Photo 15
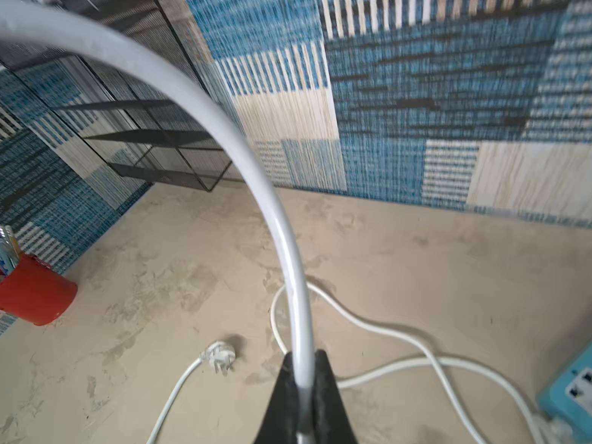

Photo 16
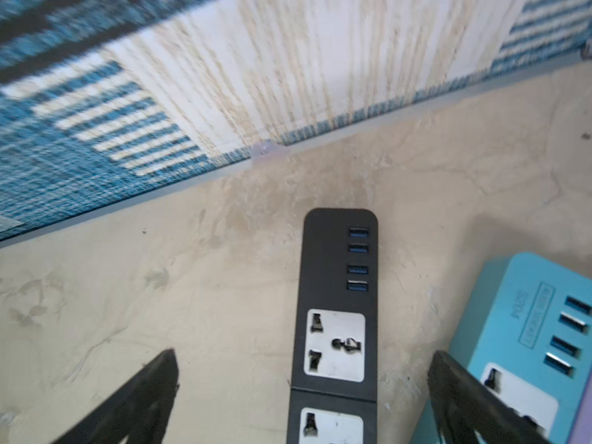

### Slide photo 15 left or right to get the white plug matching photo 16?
Right

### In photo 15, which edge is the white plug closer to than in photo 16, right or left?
Left

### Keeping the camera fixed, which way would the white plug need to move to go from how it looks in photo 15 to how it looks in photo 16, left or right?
Right

